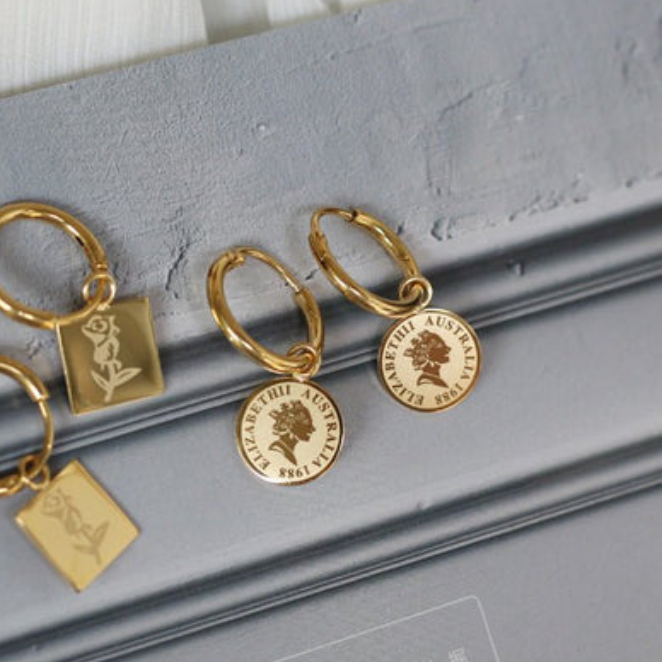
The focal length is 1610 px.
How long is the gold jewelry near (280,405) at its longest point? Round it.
2 centimeters
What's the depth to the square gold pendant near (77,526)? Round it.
15 centimeters
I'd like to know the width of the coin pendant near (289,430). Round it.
1 centimeter
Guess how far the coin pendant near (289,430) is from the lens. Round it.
15 centimeters
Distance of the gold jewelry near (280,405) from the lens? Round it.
15 centimeters
